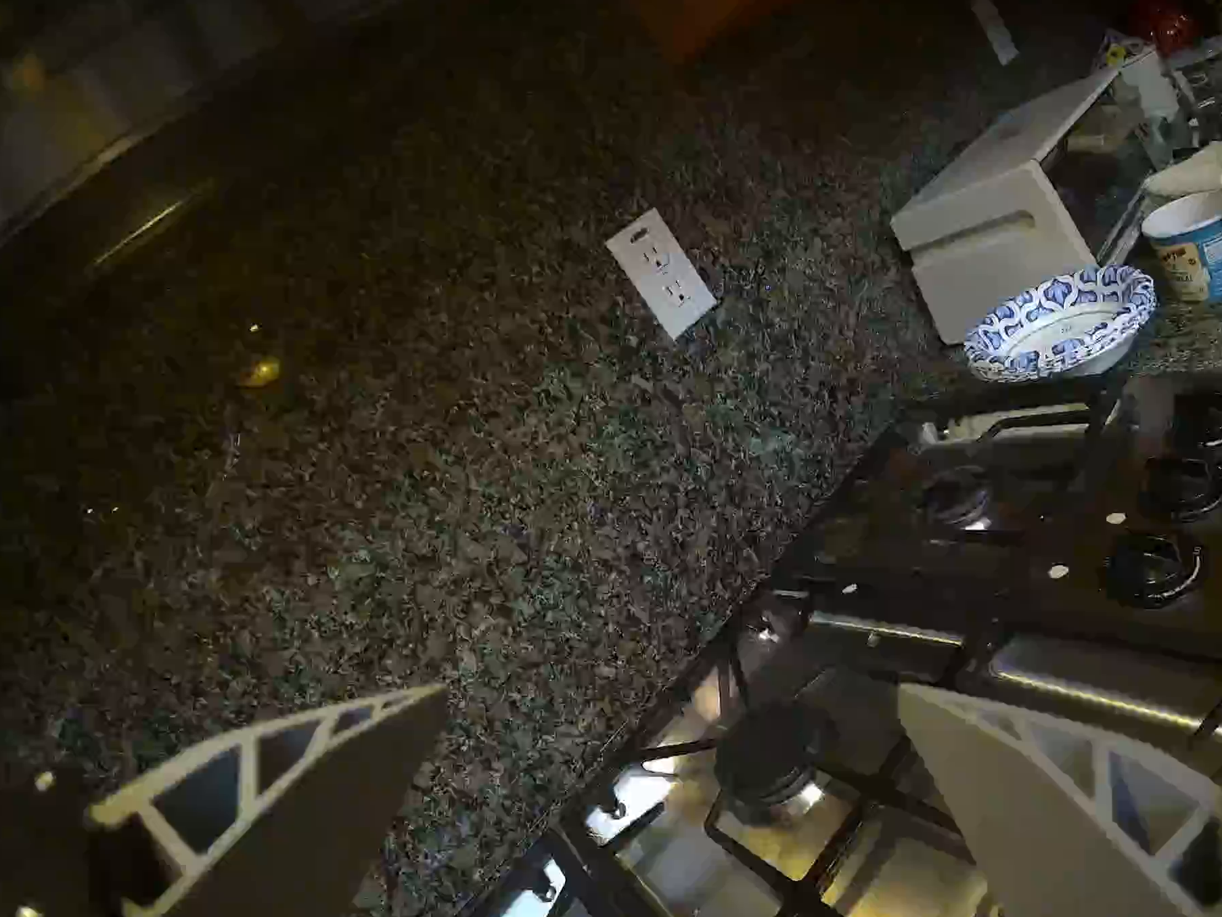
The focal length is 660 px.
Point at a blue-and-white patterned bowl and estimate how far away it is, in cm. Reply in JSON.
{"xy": [1078, 306], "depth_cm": 63.2}
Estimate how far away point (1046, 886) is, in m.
0.07
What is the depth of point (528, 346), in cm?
56.8
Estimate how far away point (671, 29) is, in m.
0.59
